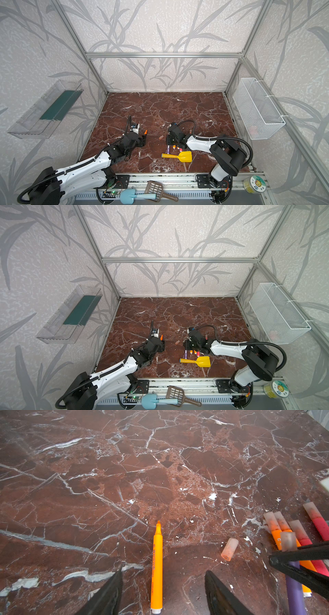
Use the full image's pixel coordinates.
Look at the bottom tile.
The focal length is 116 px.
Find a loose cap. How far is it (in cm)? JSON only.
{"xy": [229, 549], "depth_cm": 19.3}
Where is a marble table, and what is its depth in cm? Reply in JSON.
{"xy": [160, 463], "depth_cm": 28.2}
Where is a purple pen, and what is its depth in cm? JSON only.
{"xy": [295, 585], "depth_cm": 15.8}
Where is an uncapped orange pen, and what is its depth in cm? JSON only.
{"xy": [157, 552], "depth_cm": 18.0}
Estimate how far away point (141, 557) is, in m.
0.19
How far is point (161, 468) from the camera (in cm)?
27.4
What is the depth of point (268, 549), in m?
0.21
